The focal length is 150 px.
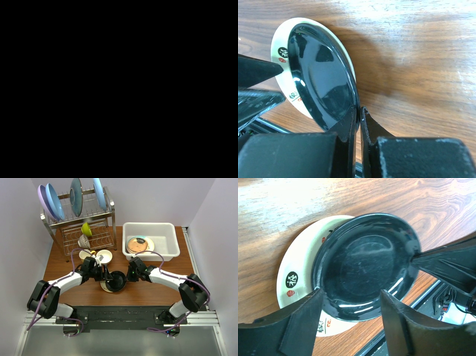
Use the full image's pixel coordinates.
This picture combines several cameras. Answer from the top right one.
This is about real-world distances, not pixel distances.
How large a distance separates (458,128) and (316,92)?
0.18 m

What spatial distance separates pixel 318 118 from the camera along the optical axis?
0.727 feet

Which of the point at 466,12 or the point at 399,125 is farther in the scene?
the point at 399,125

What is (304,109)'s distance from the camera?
24.4 centimetres

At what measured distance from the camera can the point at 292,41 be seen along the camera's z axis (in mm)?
192

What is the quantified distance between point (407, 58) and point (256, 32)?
25.5 centimetres

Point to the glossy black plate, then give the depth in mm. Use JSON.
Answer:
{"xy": [322, 77], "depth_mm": 195}

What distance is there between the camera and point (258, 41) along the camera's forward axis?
25.4 centimetres

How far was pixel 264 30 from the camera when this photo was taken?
0.777ft

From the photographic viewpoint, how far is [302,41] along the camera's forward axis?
184 mm

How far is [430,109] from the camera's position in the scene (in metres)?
0.17

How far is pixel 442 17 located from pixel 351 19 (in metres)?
0.09

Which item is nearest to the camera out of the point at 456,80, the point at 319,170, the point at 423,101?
the point at 319,170

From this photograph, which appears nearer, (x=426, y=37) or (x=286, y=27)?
(x=426, y=37)

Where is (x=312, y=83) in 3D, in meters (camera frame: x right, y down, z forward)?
(-0.069, -0.011, 0.213)

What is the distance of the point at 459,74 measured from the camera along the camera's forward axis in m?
0.14

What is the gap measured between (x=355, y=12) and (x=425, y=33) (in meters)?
0.08

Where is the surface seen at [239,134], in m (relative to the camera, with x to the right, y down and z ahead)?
(-0.357, 0.129, 0.429)
